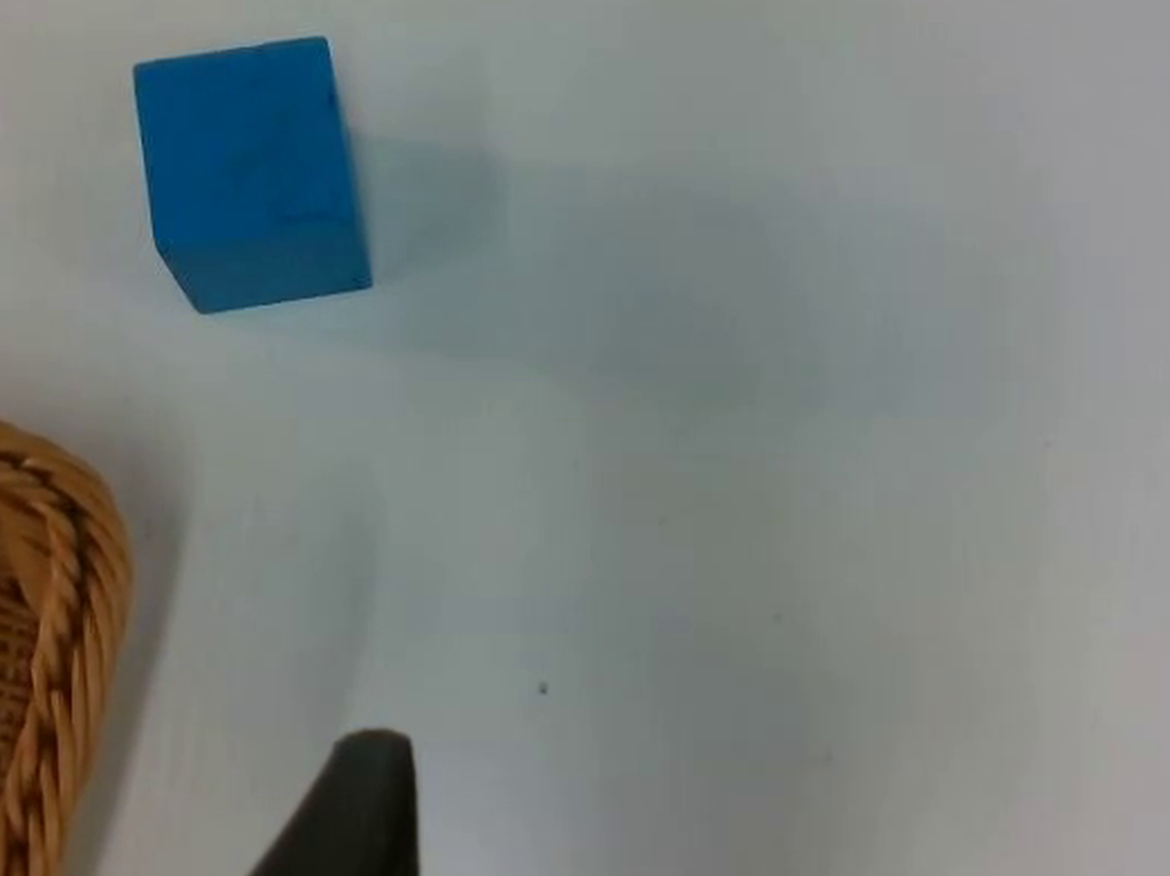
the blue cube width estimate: 5.1cm.
